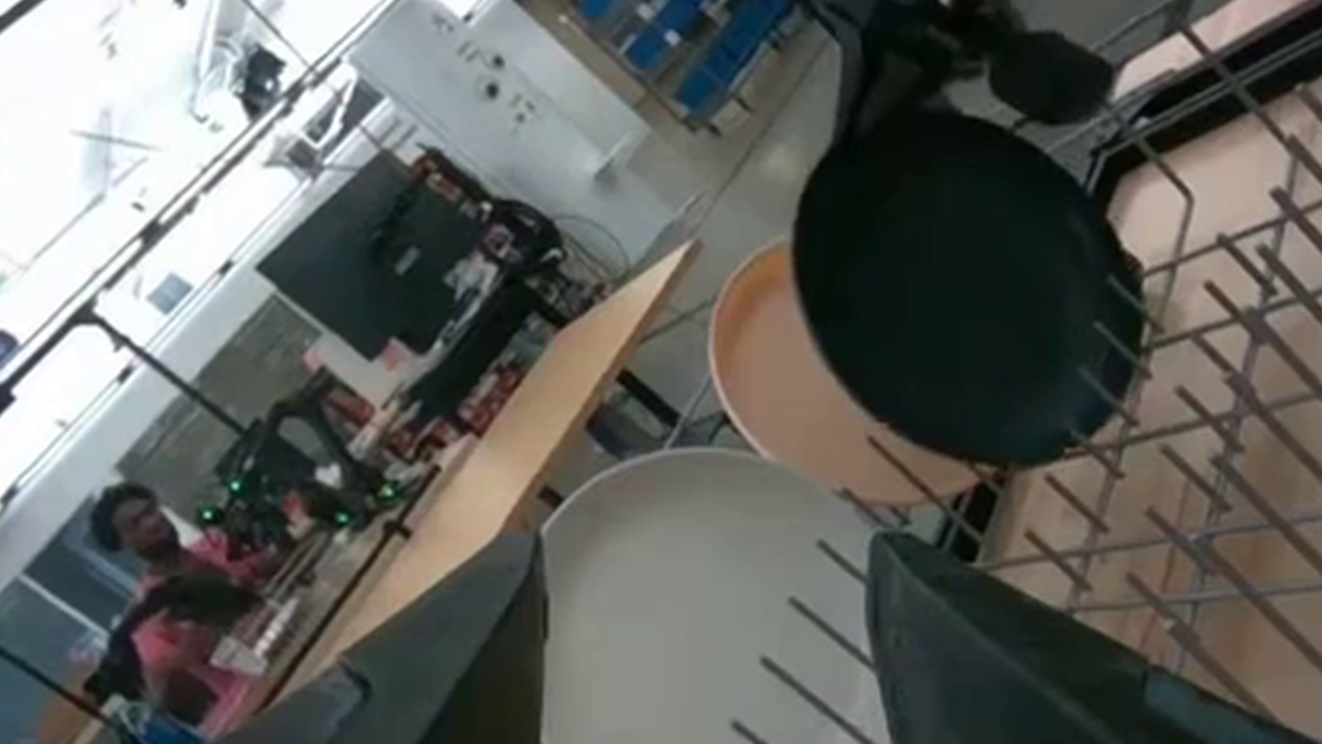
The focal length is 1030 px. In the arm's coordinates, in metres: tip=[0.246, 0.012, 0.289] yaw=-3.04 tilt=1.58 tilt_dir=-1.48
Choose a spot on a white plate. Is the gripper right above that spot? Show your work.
White plate: at (684, 647)
Going straight down, the gripper lands: below the image
Gap right in the image: about -0.144 m
Gap up in the image: about 0.334 m
Image right, in the arm's axes = (cos(yaw), sin(yaw)) = (cos(-3.04), sin(-3.04)) = (-0.995, -0.101)
Image up, in the arm's axes = (-sin(yaw), cos(yaw)) = (0.101, -0.995)
Move = gap right * image right + gap up * image up = -0.144 * (-0.995, -0.101) + 0.334 * (0.101, -0.995) = (0.177, -0.318) m
Goal = tip + move = (0.246, 0.012) + (0.177, -0.318) = (0.423, -0.306) m
Length of the move = sqrt(0.177^2 + (-0.318)^2) = 0.364 m
Lined up (within 0.02 m)? 0.364 >= 0.02, so no
